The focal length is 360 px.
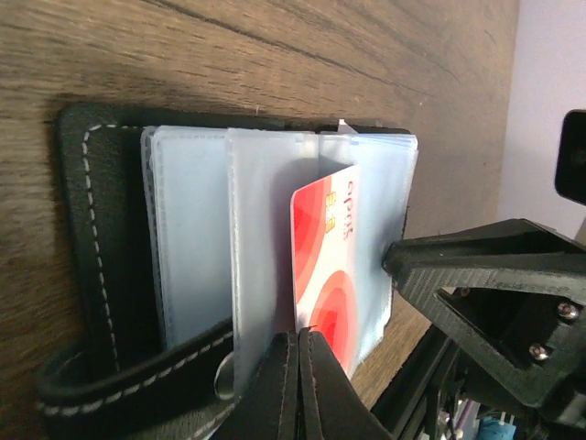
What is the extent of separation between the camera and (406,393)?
0.882 feet

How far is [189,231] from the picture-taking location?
0.072 metres

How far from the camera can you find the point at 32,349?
0.201ft

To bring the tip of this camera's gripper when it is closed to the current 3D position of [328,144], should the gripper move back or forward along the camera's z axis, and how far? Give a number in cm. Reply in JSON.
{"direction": "forward", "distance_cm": 1.8}

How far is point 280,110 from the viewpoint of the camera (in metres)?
0.108

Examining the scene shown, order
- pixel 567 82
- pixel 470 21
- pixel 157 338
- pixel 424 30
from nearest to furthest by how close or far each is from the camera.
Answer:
pixel 157 338
pixel 424 30
pixel 470 21
pixel 567 82

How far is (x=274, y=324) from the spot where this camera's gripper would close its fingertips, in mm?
14

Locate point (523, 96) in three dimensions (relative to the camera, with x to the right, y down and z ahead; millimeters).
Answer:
(354, -197, 554)

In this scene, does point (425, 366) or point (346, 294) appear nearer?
point (346, 294)

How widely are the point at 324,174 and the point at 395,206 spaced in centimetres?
5.8

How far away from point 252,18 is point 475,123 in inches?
12.52

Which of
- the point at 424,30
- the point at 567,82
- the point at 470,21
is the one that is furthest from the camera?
the point at 567,82

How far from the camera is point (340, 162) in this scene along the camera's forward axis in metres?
0.117

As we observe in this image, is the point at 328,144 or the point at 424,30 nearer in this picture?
the point at 328,144

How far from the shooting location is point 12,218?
0.186ft

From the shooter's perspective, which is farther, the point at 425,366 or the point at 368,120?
the point at 425,366

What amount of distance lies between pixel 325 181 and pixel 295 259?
2.5 cm

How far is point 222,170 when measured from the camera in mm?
75

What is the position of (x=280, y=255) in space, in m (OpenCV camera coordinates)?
(-0.004, 0.008, 0.090)

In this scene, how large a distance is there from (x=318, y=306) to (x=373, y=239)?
51 mm

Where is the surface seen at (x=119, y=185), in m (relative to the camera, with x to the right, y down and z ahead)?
(-0.033, -0.007, 0.066)

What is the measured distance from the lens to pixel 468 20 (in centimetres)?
28.0

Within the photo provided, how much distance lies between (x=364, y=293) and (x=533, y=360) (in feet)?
0.247

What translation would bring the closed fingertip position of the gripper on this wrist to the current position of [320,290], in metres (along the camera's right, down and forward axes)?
(0.007, -0.015, 0.013)

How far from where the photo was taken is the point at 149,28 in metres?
0.071

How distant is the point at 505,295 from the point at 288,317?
0.126m

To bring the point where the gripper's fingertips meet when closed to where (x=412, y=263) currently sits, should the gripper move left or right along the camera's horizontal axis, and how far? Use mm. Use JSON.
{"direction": "right", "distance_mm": 48}
